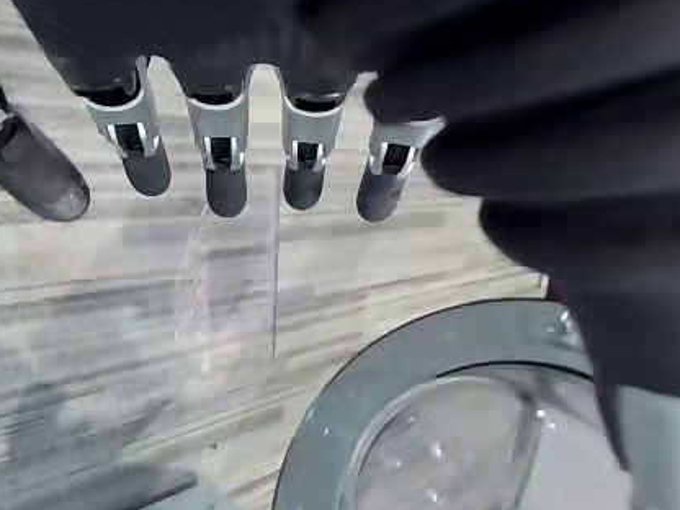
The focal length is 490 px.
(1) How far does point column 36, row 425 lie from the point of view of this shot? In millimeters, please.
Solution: 554mm
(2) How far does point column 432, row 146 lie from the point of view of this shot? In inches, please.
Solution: 3.1in
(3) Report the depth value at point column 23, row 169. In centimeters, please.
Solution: 34.6cm
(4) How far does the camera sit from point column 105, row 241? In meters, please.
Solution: 0.571m
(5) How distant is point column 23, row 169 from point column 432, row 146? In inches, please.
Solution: 14.3in
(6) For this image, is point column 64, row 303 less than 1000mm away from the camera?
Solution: yes
